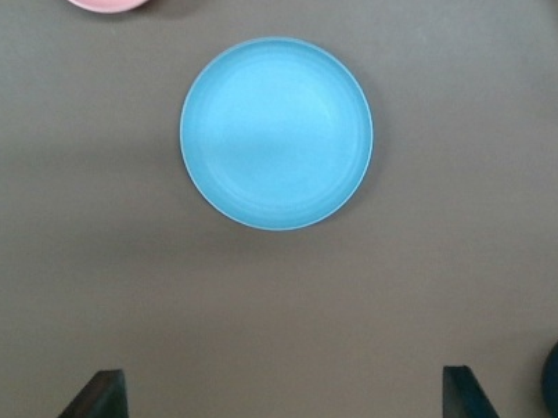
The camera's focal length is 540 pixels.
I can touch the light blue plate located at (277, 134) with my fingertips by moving 3 centimeters left, 6 centimeters up and 42 centimeters forward.
